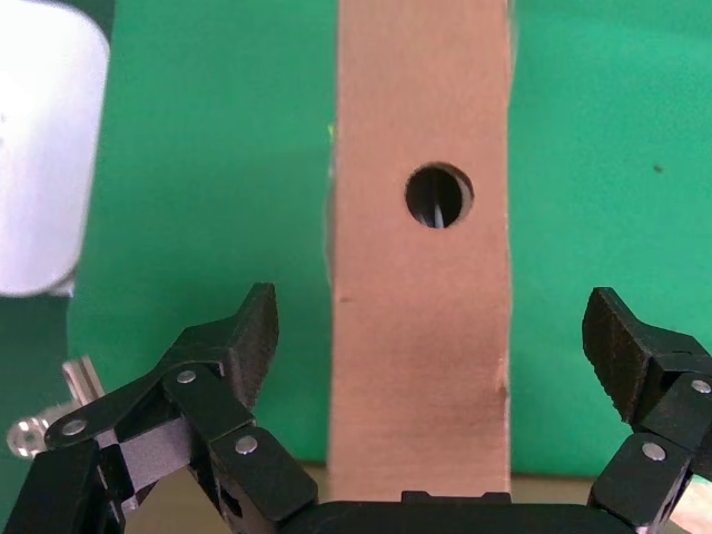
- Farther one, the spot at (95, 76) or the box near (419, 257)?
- the spot at (95, 76)
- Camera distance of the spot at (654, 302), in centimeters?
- 36.6 centimetres
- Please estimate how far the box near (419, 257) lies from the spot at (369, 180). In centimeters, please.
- 2.7 centimetres
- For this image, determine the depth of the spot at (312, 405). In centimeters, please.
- 38.2 centimetres
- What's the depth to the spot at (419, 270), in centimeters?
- 14.3 centimetres
